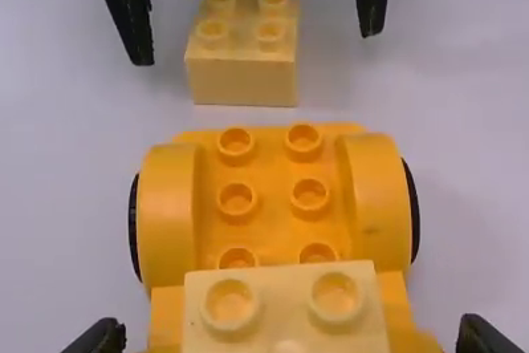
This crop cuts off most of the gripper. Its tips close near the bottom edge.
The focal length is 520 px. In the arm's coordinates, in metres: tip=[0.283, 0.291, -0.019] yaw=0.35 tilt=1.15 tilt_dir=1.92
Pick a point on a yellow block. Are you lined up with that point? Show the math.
Yellow block: at (302, 193)
Spot straight below the gripper: (294, 349)
Gap right in the picture ≈ 0.002 m
Gap up in the picture ≈ 0.037 m
Picture right, in the arm's axes = (cos(yaw), sin(yaw)) = (cos(0.35), sin(0.35)) = (0.939, 0.343)
Picture up, in the arm's axes = (-sin(yaw), cos(yaw)) = (-0.343, 0.939)
Move = gap right × picture right + gap up × picture up = 0.002 × (0.939, 0.343) + 0.037 × (-0.343, 0.939) = (-0.011, 0.035) m
Goal = tip + move = (0.283, 0.291) + (-0.011, 0.035) = (0.272, 0.326) m
Length of the move = √((-0.011)² + 0.035²) = 0.037 m
Lined up (within 0.02 m)? 0.037 ≥ 0.02, so no
